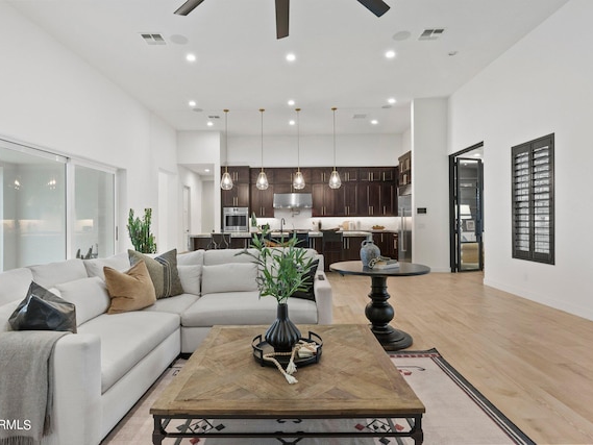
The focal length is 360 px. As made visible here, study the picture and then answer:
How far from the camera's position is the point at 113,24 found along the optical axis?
4.36 m

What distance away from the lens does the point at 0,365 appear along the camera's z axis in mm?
1590

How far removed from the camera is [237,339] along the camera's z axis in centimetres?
220

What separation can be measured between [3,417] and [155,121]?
7.37m

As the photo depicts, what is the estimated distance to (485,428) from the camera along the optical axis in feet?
6.45

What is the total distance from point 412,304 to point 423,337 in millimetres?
1334

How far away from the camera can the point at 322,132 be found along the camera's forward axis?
32.3ft

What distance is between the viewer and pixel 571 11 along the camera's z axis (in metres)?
4.18

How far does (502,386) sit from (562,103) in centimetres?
367

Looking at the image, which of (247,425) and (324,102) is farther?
(324,102)

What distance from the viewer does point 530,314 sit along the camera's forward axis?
431 centimetres

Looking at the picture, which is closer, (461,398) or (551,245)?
(461,398)

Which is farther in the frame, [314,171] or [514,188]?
[314,171]

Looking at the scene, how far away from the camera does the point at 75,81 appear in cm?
501

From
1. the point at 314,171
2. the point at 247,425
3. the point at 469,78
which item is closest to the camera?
the point at 247,425

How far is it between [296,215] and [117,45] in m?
6.19

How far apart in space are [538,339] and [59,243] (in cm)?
591

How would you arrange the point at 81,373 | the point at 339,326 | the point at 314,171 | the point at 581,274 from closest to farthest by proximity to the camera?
the point at 81,373 → the point at 339,326 → the point at 581,274 → the point at 314,171

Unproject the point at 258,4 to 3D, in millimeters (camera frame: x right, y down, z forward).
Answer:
(-422, -2442, 4016)

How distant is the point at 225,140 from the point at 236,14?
5.94m

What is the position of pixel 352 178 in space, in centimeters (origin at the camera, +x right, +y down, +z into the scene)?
(155, -121, 995)

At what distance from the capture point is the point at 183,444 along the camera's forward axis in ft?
6.06

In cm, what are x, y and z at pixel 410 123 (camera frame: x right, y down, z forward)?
(282, -246, 898)
